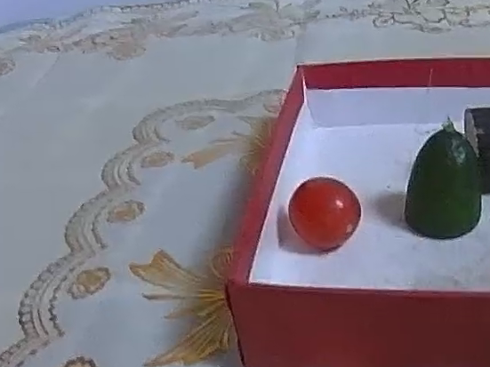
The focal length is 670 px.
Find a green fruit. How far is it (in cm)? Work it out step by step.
Location: (445, 184)
Endpoints: (443, 127), (443, 238)
Apparent size = 238 − 127 = 111 px
Actual size ≈ 4.1 cm
Depth = focal length × actual size ÷ apparent size = 670 × 4.1 ÷ 111 = 24.7 cm
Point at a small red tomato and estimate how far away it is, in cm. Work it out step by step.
Location: (326, 212)
Endpoints: (298, 187), (349, 237)
Apparent size = √((349 − 298)² + (237 − 187)²) = 71 px
Actual size ≈ 2.6 cm
Depth = focal length × actual size ÷ apparent size = 670 × 2.6 ÷ 71 = 24.5 cm
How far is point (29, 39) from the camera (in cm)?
61.2
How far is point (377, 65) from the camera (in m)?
0.324
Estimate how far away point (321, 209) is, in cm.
23.8
